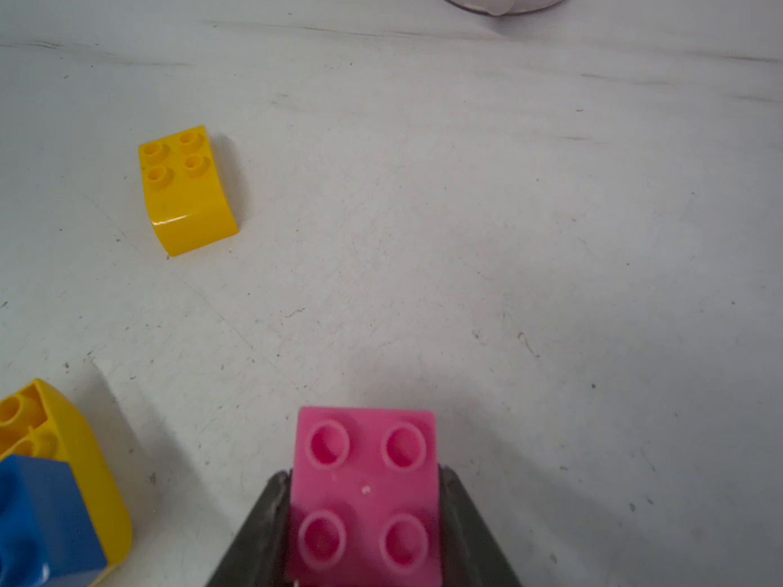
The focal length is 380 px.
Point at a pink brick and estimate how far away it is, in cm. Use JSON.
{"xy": [364, 471], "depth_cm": 8.4}
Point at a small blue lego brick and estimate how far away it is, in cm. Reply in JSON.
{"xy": [4, 553], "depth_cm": 8.4}
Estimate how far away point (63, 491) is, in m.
0.103
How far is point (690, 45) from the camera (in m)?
0.228
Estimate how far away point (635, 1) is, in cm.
25.4
